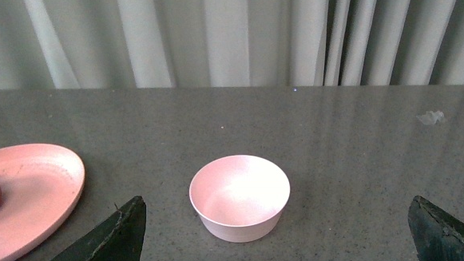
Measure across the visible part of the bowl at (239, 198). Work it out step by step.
True size ≈ 12.0 cm
Opposite edges: (216, 237), (257, 156)
Apparent size = √((257 - 216)² + (237 - 156)²) = 91 px
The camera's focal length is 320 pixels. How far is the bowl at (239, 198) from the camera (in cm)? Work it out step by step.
Distance = focal length × true size / apparent size = 320 × 12.0 / 91 = 42.2 cm
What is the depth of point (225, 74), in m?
0.714
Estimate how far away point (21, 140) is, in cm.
55.7
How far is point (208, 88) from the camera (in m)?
0.739
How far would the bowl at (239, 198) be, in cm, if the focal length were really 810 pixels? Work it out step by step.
Distance = focal length × true size / apparent size = 810 × 12.0 / 91 = 106.8 cm
